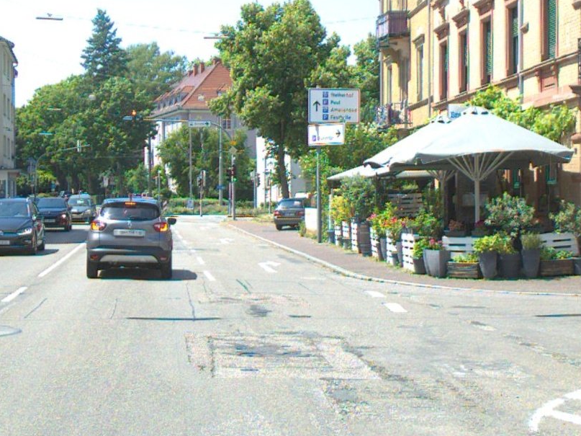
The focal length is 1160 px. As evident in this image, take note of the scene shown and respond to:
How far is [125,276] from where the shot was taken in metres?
23.2

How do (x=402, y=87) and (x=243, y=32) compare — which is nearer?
(x=402, y=87)

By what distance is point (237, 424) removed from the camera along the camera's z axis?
8.19 metres

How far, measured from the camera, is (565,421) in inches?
342

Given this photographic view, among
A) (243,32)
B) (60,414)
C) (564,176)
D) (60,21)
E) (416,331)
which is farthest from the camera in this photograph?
(243,32)

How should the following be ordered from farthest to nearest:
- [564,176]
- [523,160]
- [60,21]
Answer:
[60,21] → [523,160] → [564,176]

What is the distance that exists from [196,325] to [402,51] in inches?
1254

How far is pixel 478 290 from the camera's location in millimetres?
22220

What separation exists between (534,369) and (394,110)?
33.9 m

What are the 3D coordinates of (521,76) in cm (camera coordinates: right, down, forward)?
(603, -352, 3095)

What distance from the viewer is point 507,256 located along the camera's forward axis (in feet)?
84.0

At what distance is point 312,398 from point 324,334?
4.77 metres

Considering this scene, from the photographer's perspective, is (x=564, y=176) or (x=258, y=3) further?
(x=258, y=3)

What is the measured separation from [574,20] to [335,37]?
41714 mm

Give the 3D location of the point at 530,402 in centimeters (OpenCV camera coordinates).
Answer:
(189, 140, 941)

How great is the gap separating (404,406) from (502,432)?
3.45 feet

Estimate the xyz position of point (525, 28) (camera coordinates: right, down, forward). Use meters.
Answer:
(6.04, -4.66, 30.47)

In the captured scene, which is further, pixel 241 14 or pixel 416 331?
pixel 241 14

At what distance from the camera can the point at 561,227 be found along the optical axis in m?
25.8

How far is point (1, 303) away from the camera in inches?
673

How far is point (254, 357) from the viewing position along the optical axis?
39.4 ft

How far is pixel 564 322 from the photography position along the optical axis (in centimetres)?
1617

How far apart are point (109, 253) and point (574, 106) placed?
11.3 m
